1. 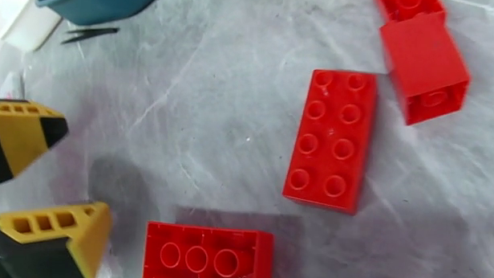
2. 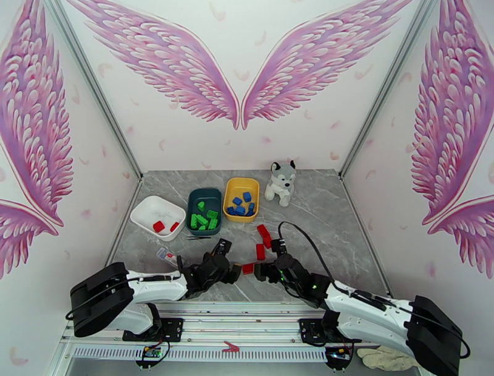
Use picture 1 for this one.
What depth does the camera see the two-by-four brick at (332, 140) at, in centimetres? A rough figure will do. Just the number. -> 15
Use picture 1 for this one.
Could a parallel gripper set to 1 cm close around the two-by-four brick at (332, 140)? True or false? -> False
